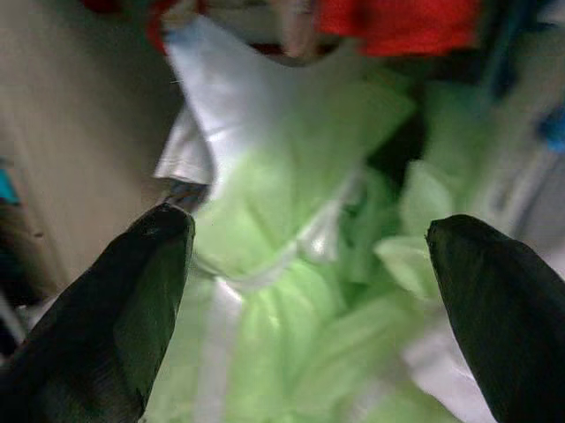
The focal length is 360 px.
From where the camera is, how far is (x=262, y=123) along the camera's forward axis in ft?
0.881

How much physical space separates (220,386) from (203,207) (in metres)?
0.180

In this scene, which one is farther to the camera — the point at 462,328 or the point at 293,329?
the point at 293,329

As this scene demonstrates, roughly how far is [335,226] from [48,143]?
0.398 meters

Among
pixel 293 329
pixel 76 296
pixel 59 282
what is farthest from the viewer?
pixel 59 282

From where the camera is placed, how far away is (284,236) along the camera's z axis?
0.318 metres

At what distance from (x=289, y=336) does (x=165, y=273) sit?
294 millimetres

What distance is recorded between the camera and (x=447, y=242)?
3.60 inches

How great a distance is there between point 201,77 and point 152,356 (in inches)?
8.23

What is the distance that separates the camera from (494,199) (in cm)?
22.9

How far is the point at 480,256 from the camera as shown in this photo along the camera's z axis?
7.5 centimetres

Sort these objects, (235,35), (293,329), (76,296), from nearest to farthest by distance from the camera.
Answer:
1. (76,296)
2. (235,35)
3. (293,329)

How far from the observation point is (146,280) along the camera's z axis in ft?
0.219

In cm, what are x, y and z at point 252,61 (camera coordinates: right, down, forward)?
(-2.1, -10.2, 24.8)

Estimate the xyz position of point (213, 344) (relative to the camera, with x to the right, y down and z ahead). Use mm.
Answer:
(-64, 125, 326)

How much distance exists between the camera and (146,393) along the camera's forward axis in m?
0.070

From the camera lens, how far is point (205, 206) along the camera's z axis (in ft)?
0.902

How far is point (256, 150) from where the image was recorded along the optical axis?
0.891 ft

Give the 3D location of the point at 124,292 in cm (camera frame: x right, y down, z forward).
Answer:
(-2.7, 1.5, 6.1)

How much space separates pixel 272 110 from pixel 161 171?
11.3 centimetres

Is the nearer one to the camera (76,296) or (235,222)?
(76,296)

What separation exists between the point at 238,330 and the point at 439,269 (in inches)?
10.14
